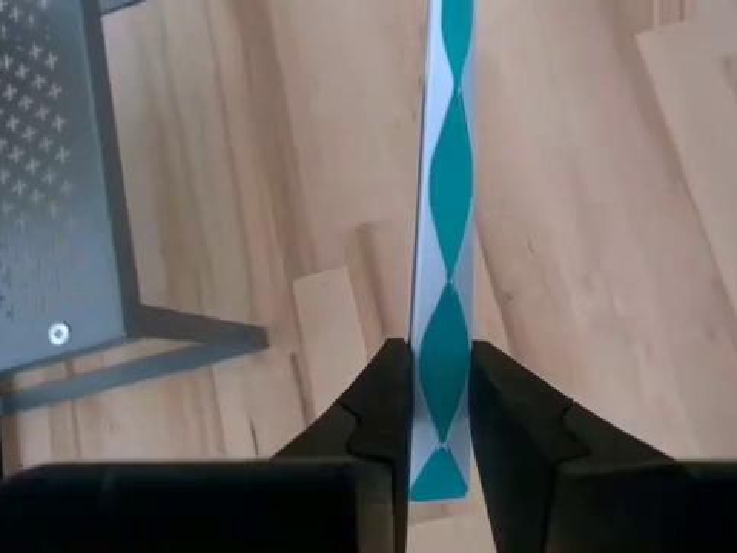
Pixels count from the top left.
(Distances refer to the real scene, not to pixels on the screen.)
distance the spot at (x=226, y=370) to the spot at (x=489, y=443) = 303 millimeters
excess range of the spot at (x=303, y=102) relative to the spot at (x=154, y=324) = 150 millimeters
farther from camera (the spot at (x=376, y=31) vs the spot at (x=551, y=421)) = The spot at (x=376, y=31)
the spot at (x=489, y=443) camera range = 83 millimeters
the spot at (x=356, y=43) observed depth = 376 millimeters
